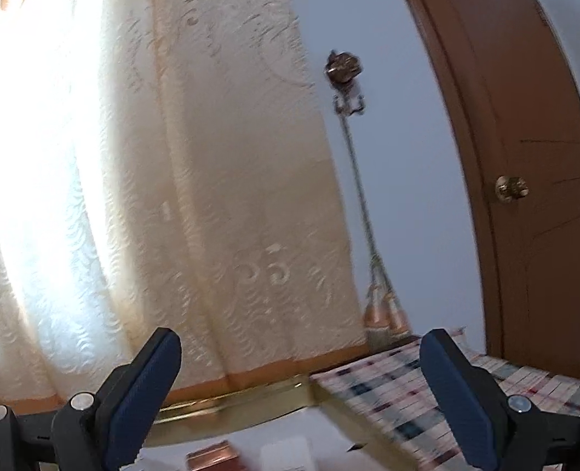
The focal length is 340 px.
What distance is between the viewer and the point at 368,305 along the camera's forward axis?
0.520 m

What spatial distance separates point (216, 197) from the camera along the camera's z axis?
402 millimetres

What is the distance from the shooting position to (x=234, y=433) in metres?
0.301

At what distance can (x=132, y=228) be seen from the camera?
1.259ft

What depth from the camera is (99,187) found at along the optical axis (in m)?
0.386

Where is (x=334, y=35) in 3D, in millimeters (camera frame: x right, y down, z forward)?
(82, -377, 551)

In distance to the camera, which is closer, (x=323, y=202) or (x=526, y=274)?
(x=323, y=202)

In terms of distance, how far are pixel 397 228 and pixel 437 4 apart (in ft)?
2.038

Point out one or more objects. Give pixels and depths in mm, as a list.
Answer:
- gold metal tray (240, 396): 313 mm
- brown door (514, 135): 694 mm
- copper box (216, 461): 203 mm

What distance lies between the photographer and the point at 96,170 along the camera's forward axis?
1.257ft

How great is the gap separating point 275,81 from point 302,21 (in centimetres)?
22.6

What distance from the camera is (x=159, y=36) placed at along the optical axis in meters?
0.373

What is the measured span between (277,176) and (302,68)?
6.34 inches

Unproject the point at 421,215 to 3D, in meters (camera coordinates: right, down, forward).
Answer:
(0.240, -0.037, 0.580)

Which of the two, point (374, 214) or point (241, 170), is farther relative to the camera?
point (374, 214)

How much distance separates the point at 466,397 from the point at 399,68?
26.33 inches

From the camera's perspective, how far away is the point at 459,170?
24.55 inches

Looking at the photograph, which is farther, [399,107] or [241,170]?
[399,107]
